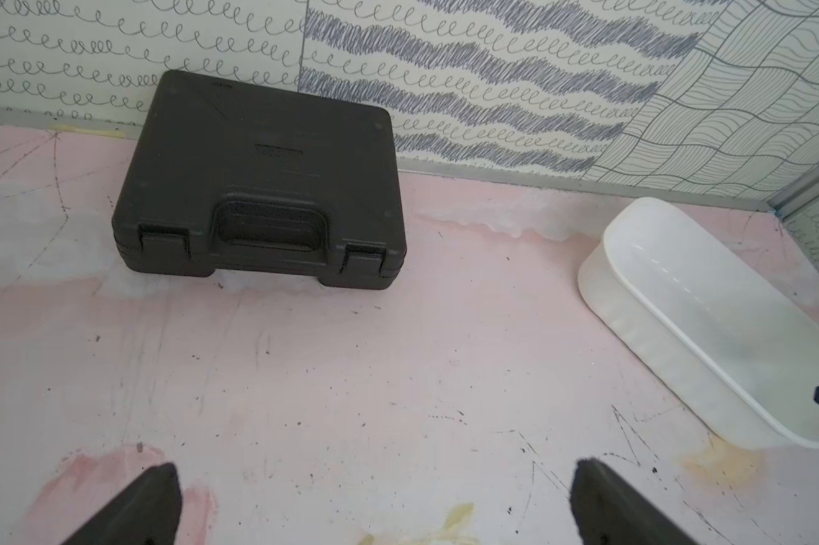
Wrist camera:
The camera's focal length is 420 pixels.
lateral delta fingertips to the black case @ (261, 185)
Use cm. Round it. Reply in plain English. 10 centimetres to the left to line up with the black case.
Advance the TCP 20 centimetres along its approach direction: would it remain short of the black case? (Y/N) Y.
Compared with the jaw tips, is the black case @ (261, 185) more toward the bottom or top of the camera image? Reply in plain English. The black case @ (261, 185) is closer to the top edge than the jaw tips.
